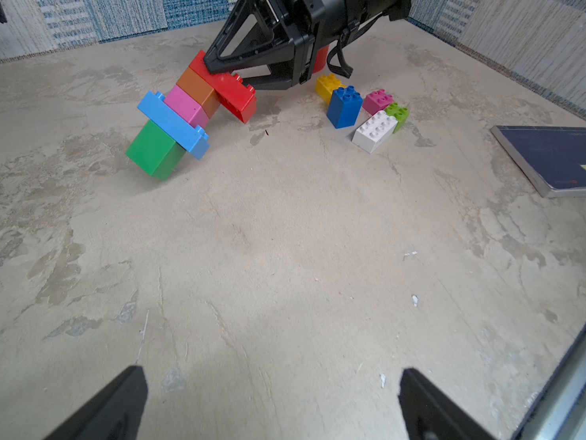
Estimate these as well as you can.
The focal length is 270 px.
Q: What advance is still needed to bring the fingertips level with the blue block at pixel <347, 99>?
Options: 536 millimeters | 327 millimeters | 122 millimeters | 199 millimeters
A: 327 millimeters
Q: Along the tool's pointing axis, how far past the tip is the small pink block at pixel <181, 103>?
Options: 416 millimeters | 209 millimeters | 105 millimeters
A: 209 millimeters
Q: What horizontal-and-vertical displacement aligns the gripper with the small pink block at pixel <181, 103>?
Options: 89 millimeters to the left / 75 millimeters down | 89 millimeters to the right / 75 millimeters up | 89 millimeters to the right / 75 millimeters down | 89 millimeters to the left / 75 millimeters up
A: 89 millimeters to the left / 75 millimeters up
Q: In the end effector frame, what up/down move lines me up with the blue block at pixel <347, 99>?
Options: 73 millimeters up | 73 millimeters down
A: 73 millimeters up
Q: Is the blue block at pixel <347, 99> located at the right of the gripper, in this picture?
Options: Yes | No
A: Yes
